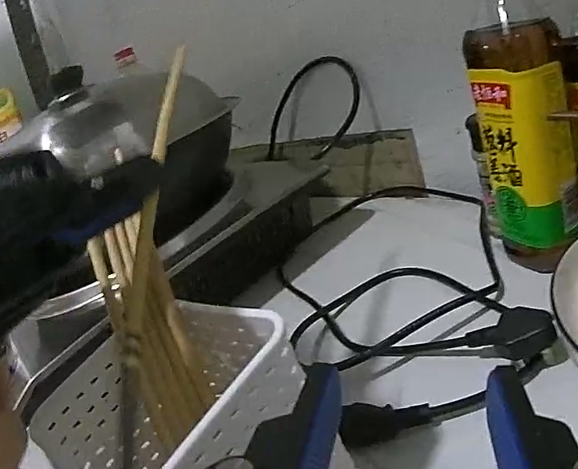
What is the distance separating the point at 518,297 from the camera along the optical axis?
1.046 feet

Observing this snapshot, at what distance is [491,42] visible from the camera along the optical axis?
279 mm

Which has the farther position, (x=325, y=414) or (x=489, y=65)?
(x=489, y=65)

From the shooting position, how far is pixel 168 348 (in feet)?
0.718

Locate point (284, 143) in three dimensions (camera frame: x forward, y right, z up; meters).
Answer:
(0.656, -0.008, 0.120)

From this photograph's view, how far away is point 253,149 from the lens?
2.270ft

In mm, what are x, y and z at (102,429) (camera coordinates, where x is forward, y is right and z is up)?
(218, -96, -92)

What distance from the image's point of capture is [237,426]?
16.0 cm

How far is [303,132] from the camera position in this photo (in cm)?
63.0

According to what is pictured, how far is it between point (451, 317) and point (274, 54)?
0.414 metres

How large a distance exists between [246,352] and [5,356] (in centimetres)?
29.4

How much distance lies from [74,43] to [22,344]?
0.873 m

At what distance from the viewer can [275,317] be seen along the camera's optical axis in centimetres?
19.1

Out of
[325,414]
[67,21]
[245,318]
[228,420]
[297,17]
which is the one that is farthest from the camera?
[67,21]

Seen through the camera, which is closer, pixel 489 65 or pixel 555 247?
pixel 489 65

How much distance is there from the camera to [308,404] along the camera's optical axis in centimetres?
10.6

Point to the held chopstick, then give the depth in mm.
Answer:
[145, 223], 229 mm

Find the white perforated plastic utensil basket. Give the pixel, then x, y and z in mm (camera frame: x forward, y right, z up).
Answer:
(235, 392), at (160, -20, -52)

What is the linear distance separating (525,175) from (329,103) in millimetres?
319
